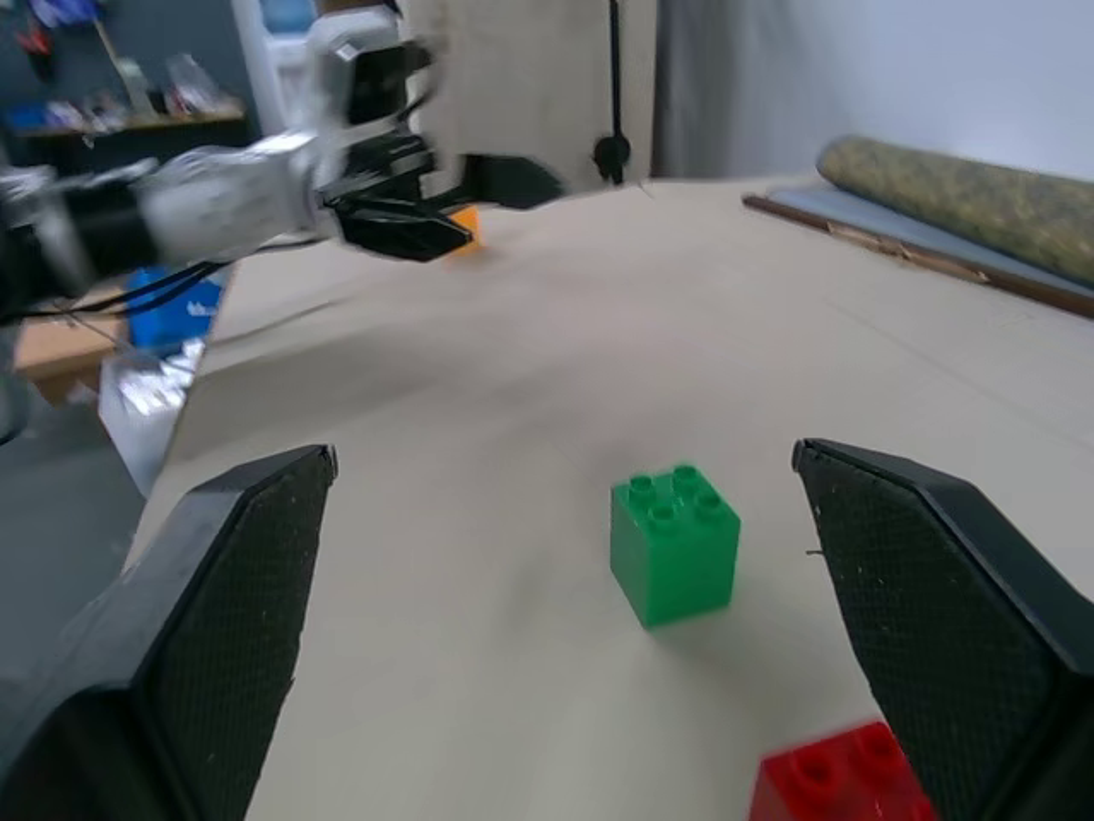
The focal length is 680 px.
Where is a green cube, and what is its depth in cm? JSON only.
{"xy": [674, 544], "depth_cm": 20.6}
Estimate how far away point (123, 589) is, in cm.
6.2
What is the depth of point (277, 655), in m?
0.077
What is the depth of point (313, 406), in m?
0.355
